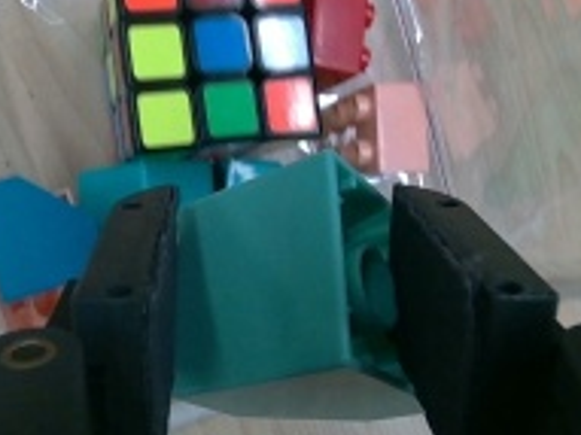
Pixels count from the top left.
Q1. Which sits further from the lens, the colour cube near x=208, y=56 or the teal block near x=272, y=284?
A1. The colour cube is the farther one.

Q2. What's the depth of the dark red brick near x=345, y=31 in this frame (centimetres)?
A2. Roughly 22.3 centimetres.

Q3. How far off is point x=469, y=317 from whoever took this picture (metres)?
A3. The depth is 0.075 metres.

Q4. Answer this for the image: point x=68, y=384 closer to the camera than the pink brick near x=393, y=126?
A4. Yes.

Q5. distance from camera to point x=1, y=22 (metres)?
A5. It's roughly 0.216 metres from the lens.

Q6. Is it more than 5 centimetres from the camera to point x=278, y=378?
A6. Yes.

